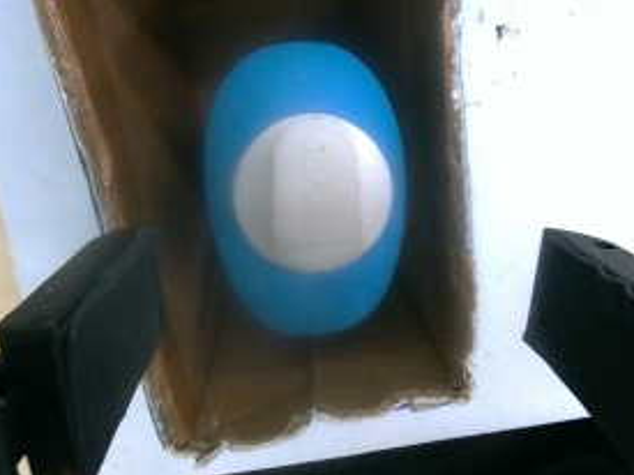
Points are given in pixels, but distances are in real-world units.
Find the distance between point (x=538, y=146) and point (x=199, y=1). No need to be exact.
21 centimeters
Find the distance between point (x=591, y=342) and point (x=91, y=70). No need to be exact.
13 centimeters
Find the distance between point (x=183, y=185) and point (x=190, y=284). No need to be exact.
4 centimeters
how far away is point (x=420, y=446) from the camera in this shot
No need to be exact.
44 centimeters
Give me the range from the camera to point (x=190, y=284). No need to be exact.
19 centimeters
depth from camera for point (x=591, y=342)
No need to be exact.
9 centimeters
